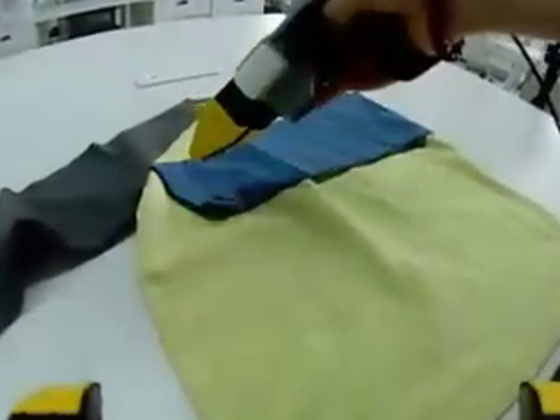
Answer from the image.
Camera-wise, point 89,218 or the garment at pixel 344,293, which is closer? the garment at pixel 344,293
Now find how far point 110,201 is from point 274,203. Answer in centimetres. 13.3 cm
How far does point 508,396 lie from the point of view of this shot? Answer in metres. 0.161 m
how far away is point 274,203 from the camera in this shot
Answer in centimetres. 28.6 cm
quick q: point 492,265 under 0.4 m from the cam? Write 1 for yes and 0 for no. 1
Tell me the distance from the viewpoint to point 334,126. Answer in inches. 15.9 in
